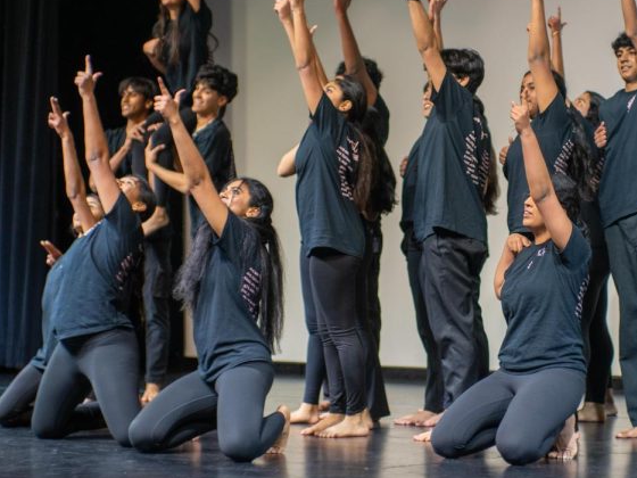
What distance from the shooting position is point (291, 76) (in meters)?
8.02

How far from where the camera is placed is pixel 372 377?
5.13 m

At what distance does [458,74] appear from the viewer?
511 cm

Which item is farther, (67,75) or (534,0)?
(67,75)

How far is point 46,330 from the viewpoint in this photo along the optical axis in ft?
16.9

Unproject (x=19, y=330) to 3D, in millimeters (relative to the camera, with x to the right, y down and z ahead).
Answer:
(-1697, 518, 7985)

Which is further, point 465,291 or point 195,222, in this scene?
point 195,222

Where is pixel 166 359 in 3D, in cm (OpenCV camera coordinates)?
(-64, 50, 585)

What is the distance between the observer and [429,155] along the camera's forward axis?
4858mm

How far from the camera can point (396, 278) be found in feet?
24.8

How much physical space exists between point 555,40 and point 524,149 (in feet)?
4.98

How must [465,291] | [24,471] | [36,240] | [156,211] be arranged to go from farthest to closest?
[36,240] → [156,211] → [465,291] → [24,471]

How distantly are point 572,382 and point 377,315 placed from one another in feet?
5.10

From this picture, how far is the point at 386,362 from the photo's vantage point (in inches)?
299

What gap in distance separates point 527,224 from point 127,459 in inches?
55.6

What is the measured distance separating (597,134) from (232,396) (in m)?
1.75

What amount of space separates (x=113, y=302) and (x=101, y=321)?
85mm

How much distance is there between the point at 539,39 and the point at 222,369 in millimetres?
1500

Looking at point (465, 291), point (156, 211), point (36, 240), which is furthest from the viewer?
point (36, 240)

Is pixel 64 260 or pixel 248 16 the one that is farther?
pixel 248 16

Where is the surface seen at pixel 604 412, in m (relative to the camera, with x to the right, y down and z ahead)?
(1.11, 0.68, 5.26)

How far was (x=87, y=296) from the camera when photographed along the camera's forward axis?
4.74 meters

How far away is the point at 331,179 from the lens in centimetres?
479
